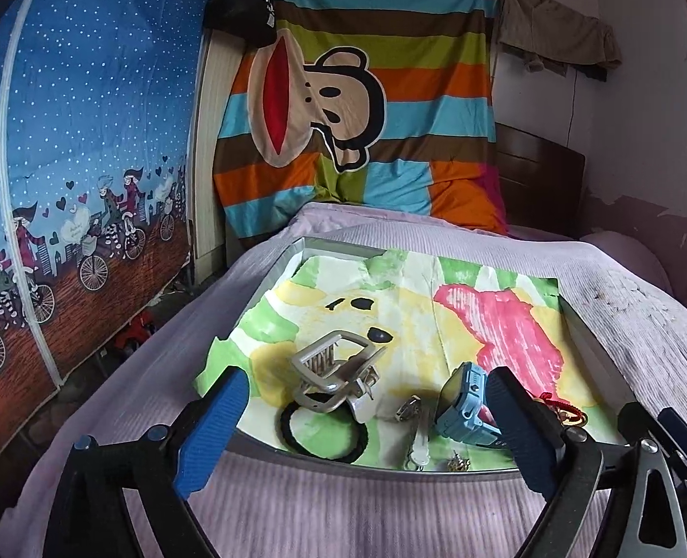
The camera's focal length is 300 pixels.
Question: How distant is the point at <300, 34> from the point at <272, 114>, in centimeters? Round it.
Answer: About 48 centimeters.

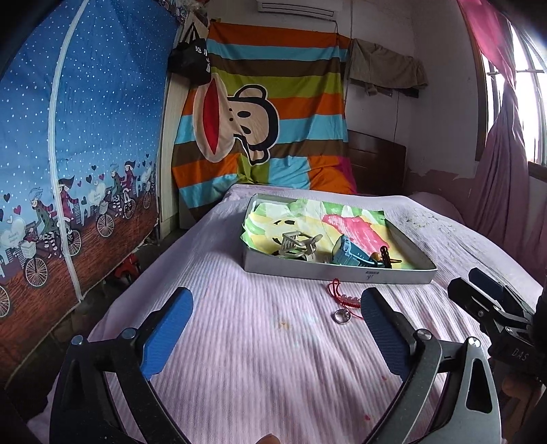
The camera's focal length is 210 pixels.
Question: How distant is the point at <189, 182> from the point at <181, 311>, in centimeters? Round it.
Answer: About 133 centimeters.

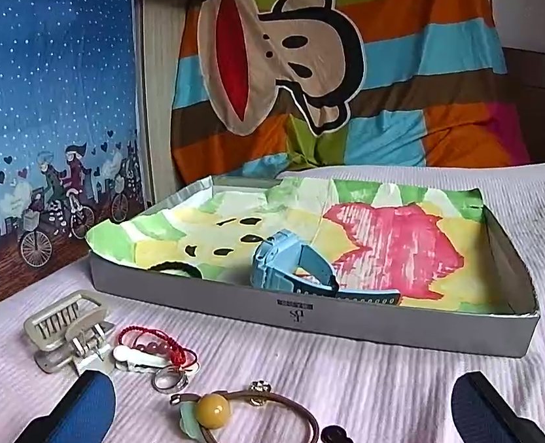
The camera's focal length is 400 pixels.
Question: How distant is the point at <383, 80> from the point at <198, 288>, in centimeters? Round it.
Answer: About 137 centimeters.

